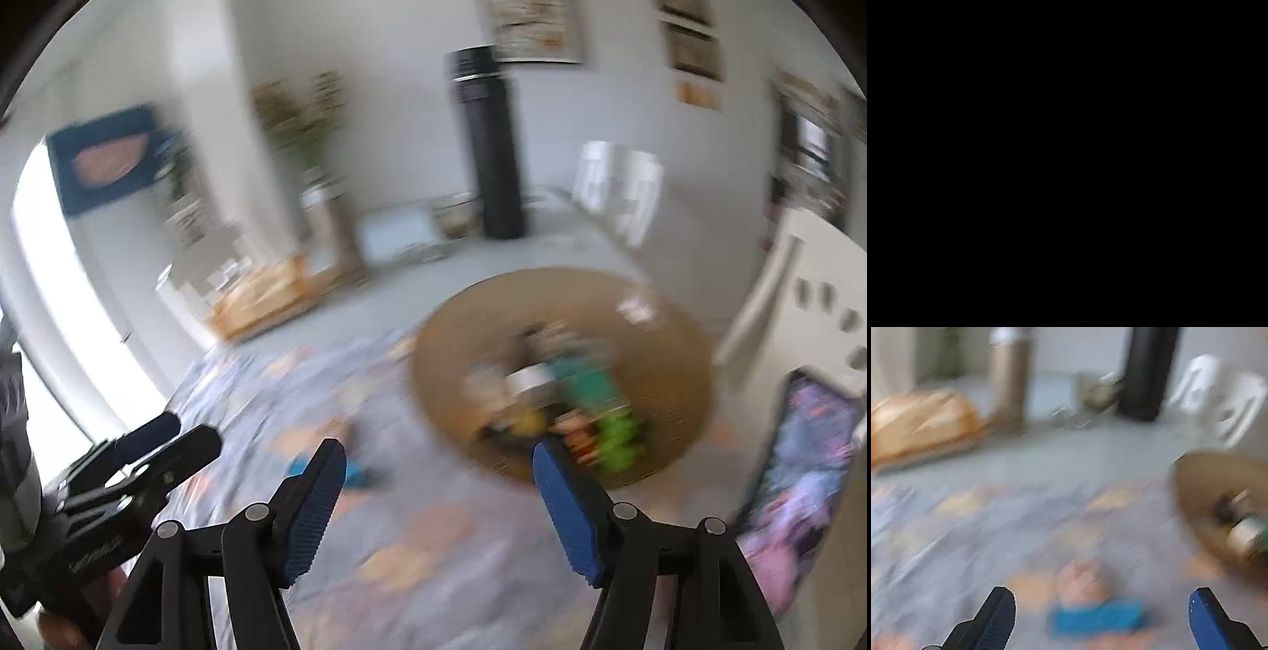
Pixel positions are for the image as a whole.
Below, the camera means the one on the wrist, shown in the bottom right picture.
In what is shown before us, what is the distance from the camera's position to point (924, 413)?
426 millimetres

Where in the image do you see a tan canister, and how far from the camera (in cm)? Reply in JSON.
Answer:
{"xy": [1011, 370], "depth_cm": 49.1}

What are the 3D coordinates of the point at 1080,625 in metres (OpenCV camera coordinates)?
(0.007, 0.109, 0.231)

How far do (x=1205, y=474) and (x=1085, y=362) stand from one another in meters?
0.778

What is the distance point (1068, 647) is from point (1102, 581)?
77mm

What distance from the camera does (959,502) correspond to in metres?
0.363

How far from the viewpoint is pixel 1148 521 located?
14.68 inches

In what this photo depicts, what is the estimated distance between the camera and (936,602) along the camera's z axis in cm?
24.1

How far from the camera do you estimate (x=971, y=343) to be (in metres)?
0.905

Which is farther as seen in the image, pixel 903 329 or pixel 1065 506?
pixel 903 329

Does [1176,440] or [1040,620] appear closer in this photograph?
[1040,620]

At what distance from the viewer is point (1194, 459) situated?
0.392m

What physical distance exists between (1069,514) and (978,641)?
0.286 metres

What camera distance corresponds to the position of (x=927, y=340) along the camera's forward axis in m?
0.804

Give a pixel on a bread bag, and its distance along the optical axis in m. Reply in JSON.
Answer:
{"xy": [920, 430], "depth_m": 0.416}

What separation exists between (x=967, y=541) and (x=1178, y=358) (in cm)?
109.3

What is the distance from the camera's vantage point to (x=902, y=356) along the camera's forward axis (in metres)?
0.735

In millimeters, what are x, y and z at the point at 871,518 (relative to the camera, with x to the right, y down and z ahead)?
(-238, 31, 317)

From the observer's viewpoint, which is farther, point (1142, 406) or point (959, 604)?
point (1142, 406)
